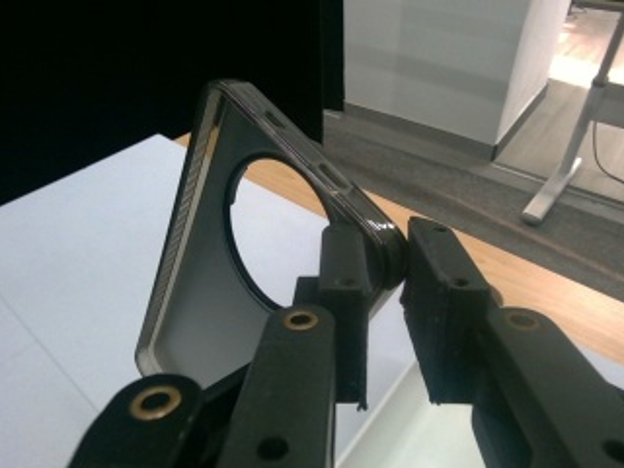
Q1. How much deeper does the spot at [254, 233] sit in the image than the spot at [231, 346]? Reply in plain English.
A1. Depth-wise, the spot at [254, 233] exceeds the spot at [231, 346] by 33.2 cm.

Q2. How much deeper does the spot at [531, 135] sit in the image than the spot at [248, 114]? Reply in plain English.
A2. Depth-wise, the spot at [531, 135] exceeds the spot at [248, 114] by 171.7 cm.

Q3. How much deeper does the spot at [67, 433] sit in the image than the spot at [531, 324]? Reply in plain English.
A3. Depth-wise, the spot at [67, 433] exceeds the spot at [531, 324] by 27.6 cm.

